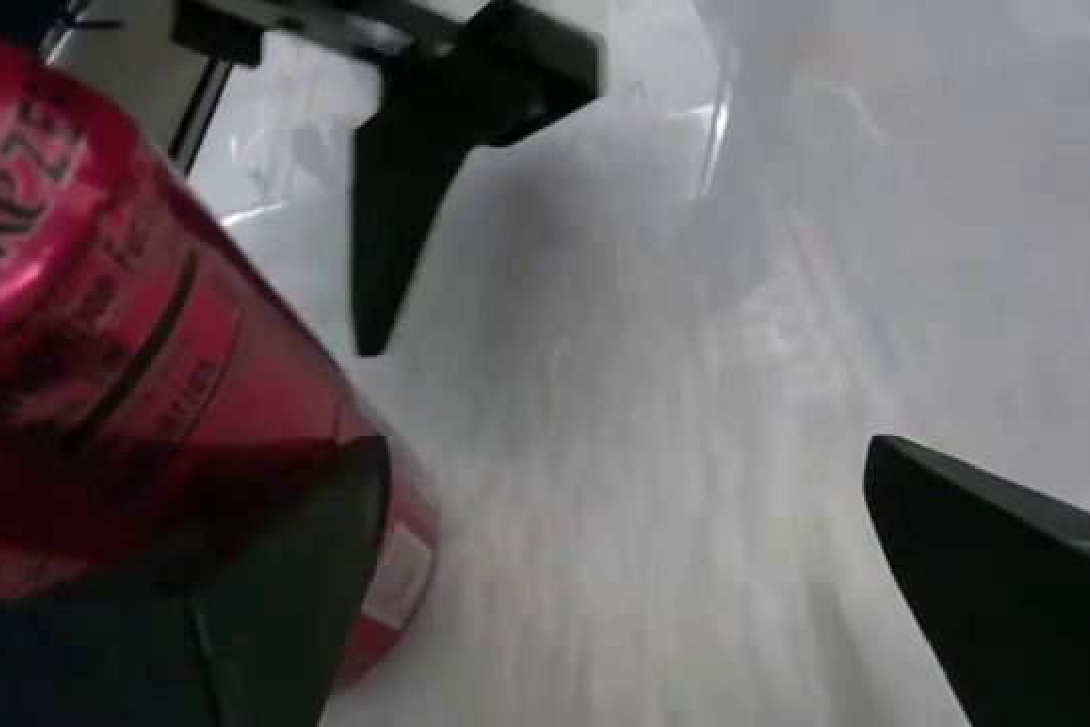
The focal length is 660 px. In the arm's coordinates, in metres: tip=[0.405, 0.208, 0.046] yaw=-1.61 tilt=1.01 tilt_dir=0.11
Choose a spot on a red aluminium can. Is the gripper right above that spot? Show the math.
Red aluminium can: at (89, 360)
Where the gripper would land: (668, 570)
Offset right in the picture ≈ -0.054 m
Offset up in the picture ≈ -0.006 m, ignoring height (the point only appears above the landing spot because of the viewpoint)
Picture right, in the arm's axes = (cos(yaw), sin(yaw)) = (cos(-1.61), sin(-1.61)) = (-0.039, -0.999)
Picture up, in the arm's axes = (-sin(yaw), cos(yaw)) = (0.999, -0.039)
Move = offset right × picture right + offset up × picture up = -0.054 × (-0.039, -0.999) + (-0.006) × (0.999, -0.039) = (-0.004, 0.054) m
Goal = tip + move = (0.405, 0.208) + (-0.004, 0.054) = (0.401, 0.262) m
Distance to move = √((-0.004)² + 0.054²) = 0.054 m
Lined up (within 0.02 m)? 0.054 ≥ 0.02, so no
